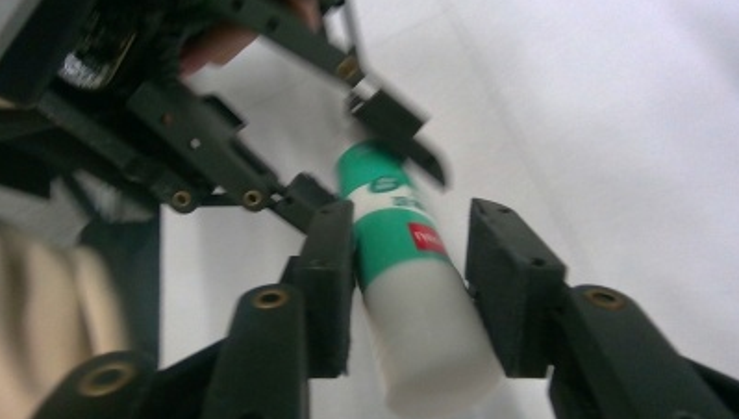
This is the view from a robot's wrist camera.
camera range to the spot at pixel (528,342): 7.0 cm
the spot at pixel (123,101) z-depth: 11.3 cm
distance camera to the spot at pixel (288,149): 22.5 cm
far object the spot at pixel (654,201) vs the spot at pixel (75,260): The spot at pixel (75,260)
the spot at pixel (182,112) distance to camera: 11.3 cm
